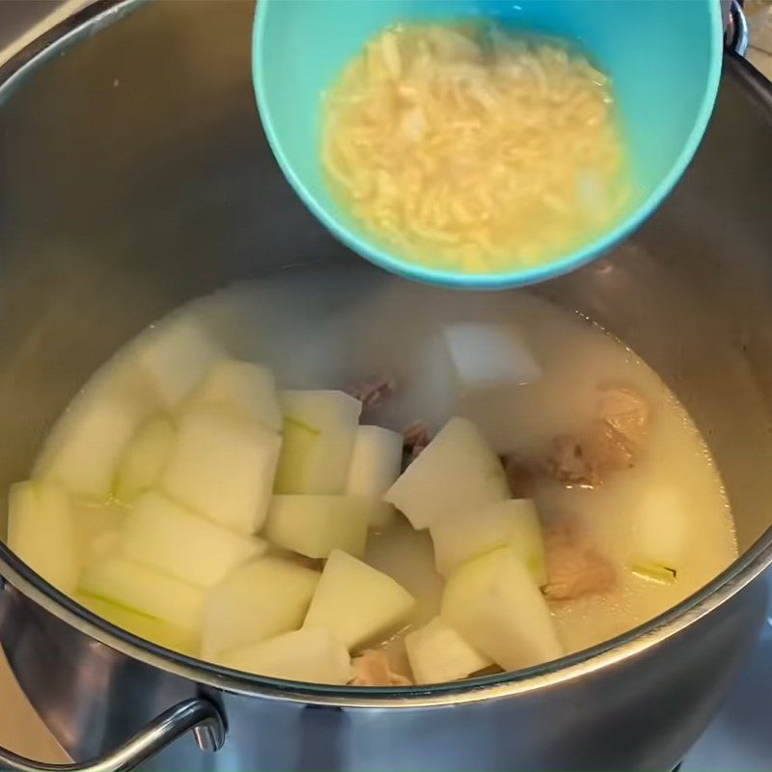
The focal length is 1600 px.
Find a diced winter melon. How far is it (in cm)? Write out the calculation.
Location: (182, 541)
Endpoints: (124, 524), (261, 553)
Apparent span = √((261 − 124)² + (553 − 524)²) = 140 px
True span ≈ 4.2 cm
Depth = focal length × true span ÷ apparent span = 1600 × 4.2 ÷ 140 = 48.0 cm
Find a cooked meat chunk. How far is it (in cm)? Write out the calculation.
Location: (602, 440)
Endpoints: (560, 481), (645, 399)
Apparent span = √((645 − 560)² + (481 − 399)²) = 118 px
True span ≈ 3.9 cm
Depth = focal length × true span ÷ apparent span = 1600 × 3.9 ÷ 118 = 52.9 cm
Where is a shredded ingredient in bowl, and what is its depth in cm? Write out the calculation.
Location: (475, 146)
Endpoints: (324, 120), (625, 175)
Apparent span = √((625 − 324)² + (175 − 120)²) = 306 px
True span ≈ 8.1 cm
Depth = focal length × true span ÷ apparent span = 1600 × 8.1 ÷ 306 = 42.4 cm
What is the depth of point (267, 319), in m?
0.569
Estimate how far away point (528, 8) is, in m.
0.439
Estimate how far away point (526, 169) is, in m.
0.423
